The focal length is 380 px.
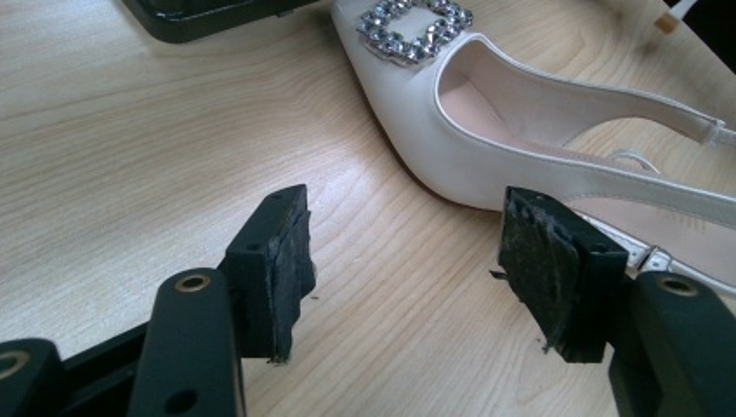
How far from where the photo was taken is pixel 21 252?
123 millimetres

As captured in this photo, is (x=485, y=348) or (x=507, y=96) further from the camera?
(x=507, y=96)

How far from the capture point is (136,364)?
0.07 metres

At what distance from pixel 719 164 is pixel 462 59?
10.94 inches

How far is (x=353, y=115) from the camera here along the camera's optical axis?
0.20 m

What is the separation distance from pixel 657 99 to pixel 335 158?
0.466 ft

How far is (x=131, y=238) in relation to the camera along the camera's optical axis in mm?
137

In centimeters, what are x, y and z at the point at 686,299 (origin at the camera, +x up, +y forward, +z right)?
(-1.6, 6.4, 5.5)

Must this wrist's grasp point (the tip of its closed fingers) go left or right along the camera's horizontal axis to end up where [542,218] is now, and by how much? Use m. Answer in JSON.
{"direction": "right", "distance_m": 0.030}

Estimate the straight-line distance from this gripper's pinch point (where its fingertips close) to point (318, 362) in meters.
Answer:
0.07

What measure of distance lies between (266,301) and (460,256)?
130 mm

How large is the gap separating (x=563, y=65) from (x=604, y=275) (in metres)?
0.28

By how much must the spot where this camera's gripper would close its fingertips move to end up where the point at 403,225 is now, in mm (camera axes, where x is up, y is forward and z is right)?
(-2, 68, 7)

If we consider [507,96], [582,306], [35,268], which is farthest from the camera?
[507,96]

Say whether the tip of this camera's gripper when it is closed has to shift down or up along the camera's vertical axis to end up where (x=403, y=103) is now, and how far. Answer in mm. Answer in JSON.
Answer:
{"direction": "up", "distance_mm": 55}

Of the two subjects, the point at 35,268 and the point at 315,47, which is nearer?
the point at 35,268

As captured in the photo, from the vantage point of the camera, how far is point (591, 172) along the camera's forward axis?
0.14m

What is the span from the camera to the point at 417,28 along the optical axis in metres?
0.18

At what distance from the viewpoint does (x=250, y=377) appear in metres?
0.13

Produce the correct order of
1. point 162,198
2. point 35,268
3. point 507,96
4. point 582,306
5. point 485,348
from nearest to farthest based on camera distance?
point 582,306, point 35,268, point 162,198, point 485,348, point 507,96

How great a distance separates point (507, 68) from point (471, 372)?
15.1cm

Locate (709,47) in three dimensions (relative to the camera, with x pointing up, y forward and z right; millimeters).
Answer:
(184, 430, 394)

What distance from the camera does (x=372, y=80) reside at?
18.3 cm

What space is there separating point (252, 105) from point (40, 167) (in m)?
0.08

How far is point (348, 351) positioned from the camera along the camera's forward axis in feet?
0.48

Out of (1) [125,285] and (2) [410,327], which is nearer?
(1) [125,285]

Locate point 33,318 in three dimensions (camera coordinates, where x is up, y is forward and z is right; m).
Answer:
(-0.035, 0.118, -0.105)
